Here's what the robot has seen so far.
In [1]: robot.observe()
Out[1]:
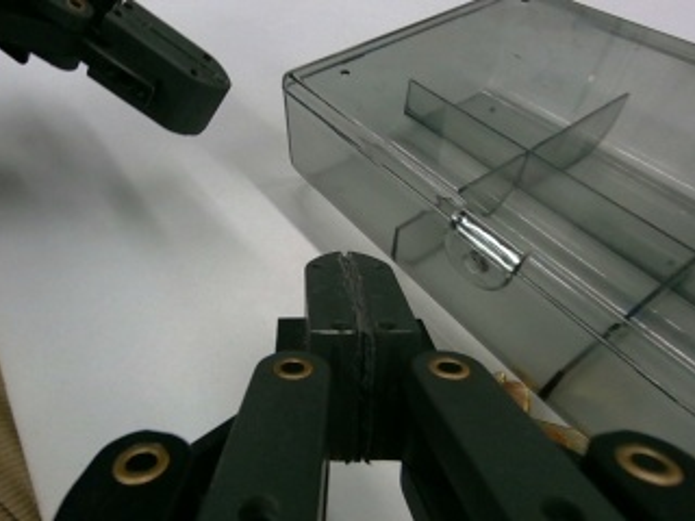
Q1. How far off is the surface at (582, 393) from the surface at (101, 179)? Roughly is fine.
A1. 8 in

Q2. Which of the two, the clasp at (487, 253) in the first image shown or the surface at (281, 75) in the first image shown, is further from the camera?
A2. the surface at (281, 75) in the first image shown

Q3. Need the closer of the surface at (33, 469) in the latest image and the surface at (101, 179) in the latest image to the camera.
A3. the surface at (33, 469) in the latest image

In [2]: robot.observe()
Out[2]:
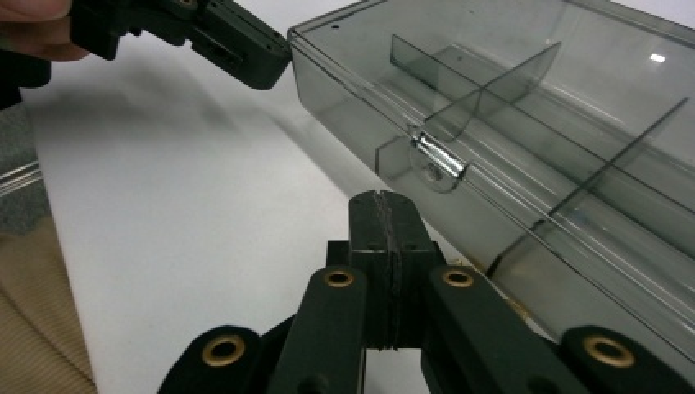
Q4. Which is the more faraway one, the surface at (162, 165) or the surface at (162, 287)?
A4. the surface at (162, 165)

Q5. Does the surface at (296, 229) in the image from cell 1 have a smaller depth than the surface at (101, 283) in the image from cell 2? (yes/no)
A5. no

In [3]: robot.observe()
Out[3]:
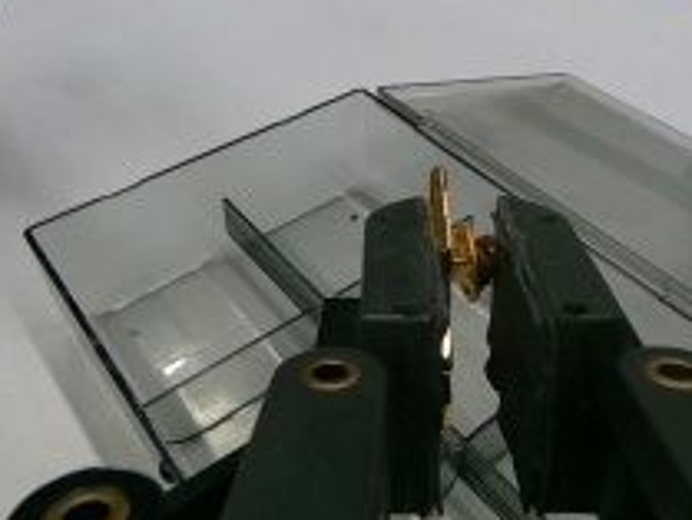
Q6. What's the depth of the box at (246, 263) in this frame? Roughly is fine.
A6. 10 in

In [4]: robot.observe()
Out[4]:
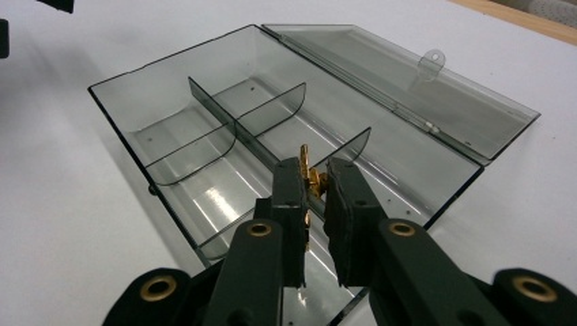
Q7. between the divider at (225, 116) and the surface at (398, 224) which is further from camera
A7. the divider at (225, 116)

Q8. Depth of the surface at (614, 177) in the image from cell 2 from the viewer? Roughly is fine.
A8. 6 in

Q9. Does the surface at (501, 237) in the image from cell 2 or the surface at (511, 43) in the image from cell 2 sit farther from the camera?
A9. the surface at (511, 43) in the image from cell 2

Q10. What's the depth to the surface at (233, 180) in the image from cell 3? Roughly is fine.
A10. 10 in

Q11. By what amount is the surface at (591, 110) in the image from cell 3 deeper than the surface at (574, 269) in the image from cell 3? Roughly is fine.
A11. 9 in

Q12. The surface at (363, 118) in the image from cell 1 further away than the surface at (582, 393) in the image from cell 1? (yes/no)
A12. yes

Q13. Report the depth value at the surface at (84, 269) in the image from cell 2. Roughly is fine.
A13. 6 in

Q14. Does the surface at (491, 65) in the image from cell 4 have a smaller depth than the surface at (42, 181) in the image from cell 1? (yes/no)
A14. no

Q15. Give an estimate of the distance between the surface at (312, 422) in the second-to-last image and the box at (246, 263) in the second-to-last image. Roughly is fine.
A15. 8 in

